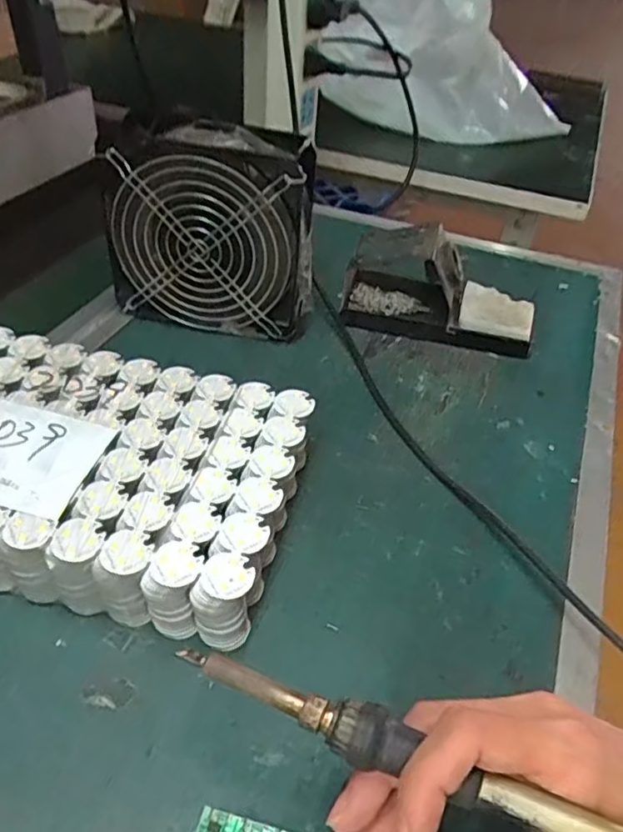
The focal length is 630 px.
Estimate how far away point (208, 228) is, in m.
0.47
